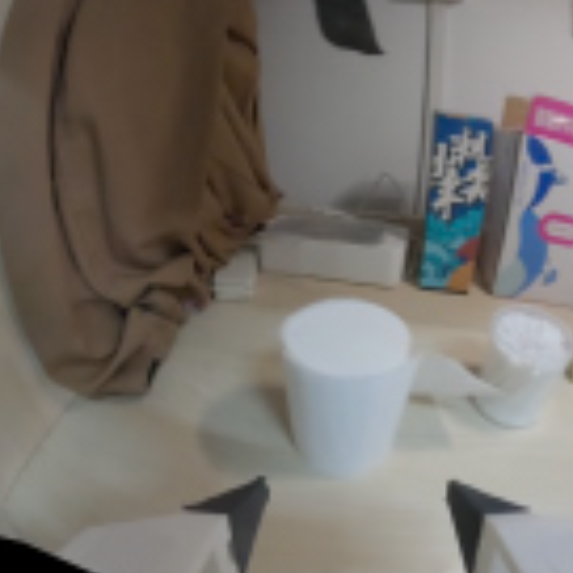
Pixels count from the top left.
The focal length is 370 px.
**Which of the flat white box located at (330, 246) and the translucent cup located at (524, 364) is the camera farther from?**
flat white box

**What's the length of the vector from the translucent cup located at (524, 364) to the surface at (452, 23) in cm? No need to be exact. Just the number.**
53

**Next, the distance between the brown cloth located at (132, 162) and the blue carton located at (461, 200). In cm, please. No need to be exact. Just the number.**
36

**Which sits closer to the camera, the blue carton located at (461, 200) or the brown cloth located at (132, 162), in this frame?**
brown cloth

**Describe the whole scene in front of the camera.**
A white, tapered cylindrical object stands on a pale wooden surface, with a small cup of white material to its right. Brown gathered fabric hangs on the left, and a low white box and colourful printed cartons sit along the back by a pale wall. Dark gripper tips show at the bottom edge.

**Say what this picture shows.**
A robot gripper's view of a light wooden tabletop holding a white cylindrical object, a small cup, some boxes and a piece of brown fabric.

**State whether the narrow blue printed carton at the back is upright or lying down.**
Upright

